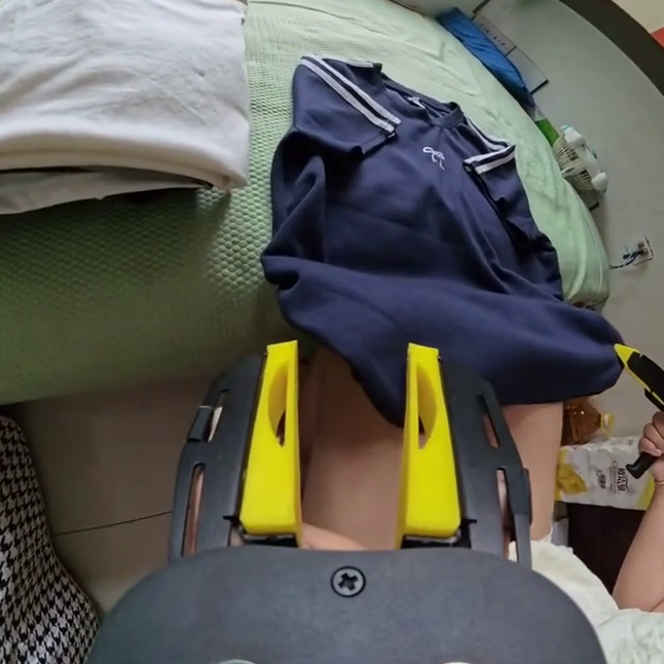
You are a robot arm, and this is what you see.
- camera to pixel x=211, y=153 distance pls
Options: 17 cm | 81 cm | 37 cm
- 17 cm
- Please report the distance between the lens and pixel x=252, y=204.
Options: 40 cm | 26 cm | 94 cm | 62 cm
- 26 cm
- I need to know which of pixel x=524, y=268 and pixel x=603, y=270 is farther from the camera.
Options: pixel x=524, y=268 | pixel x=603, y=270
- pixel x=603, y=270
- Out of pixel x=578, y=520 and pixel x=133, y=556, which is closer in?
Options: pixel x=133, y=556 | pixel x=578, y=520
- pixel x=133, y=556
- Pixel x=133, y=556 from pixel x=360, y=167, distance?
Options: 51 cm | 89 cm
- 89 cm
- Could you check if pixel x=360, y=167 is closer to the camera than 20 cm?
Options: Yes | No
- No
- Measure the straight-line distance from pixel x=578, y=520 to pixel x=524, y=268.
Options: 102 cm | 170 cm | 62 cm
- 170 cm
